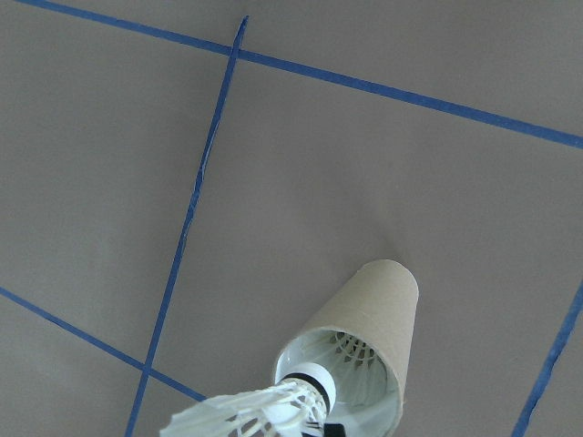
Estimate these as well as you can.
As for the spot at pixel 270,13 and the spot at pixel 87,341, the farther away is the spot at pixel 87,341.
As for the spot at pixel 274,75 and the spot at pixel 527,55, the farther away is the spot at pixel 274,75.
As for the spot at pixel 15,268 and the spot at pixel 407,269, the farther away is the spot at pixel 15,268.
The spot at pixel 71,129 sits 52.8 centimetres from the camera.
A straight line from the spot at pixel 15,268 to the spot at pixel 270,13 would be 45.9 centimetres long.
